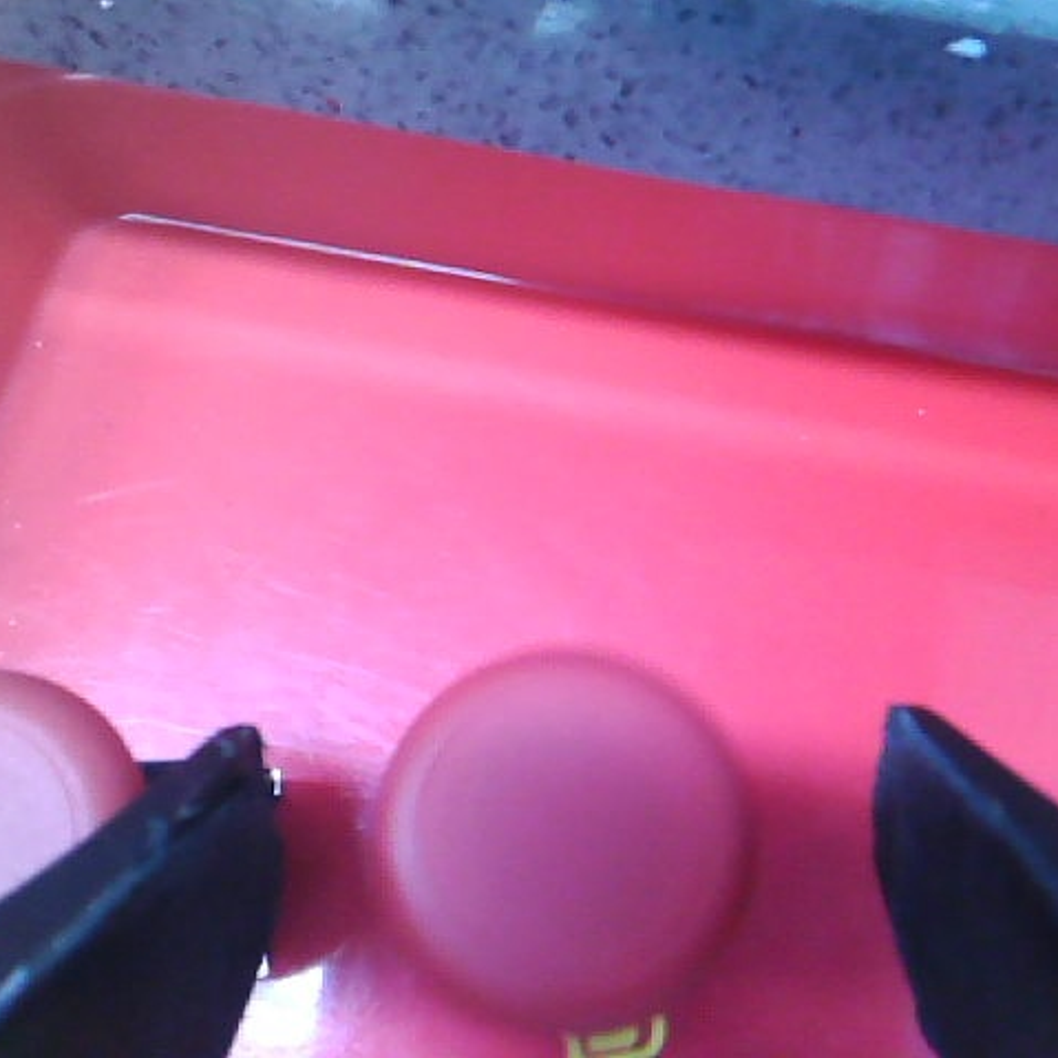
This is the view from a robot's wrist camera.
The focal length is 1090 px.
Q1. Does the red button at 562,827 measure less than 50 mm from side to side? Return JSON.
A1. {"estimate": true}

